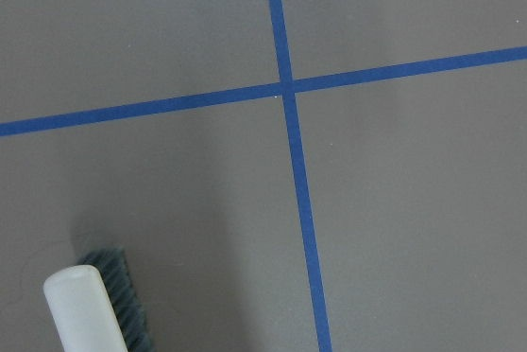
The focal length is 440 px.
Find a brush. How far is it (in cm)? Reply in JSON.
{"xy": [97, 312], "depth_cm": 28.6}
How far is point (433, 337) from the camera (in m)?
0.35
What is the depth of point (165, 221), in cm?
34.0
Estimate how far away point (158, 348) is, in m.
0.34
